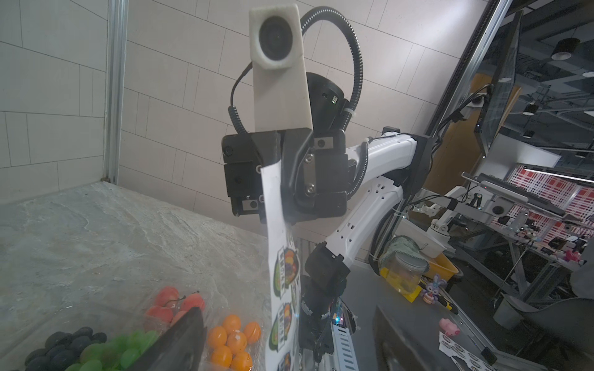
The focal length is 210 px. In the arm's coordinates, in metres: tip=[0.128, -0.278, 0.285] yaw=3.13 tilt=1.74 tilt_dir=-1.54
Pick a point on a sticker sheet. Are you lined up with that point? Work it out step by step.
Sticker sheet: at (283, 262)
Going straight down, the gripper lands: below the picture
Error right in the picture ≈ -0.005 m
Error up in the picture ≈ 0.027 m
Picture right, in the arm's axes = (cos(yaw), sin(yaw)) = (cos(3.13), sin(3.13)) = (-1.000, 0.012)
Picture up, in the arm's axes = (-sin(yaw), cos(yaw)) = (-0.012, -1.000)
Move = error right × picture right + error up × picture up = -0.005 × (-1.000, 0.012) + 0.027 × (-0.012, -1.000) = (0.005, -0.027) m
New position = tip + move = (0.128, -0.278) + (0.005, -0.027) = (0.133, -0.305) m
Distance to move = √(0.005² + (-0.027)²) = 0.027 m
Lined up (within 0.02 m)? 0.027 ≥ 0.02, so no
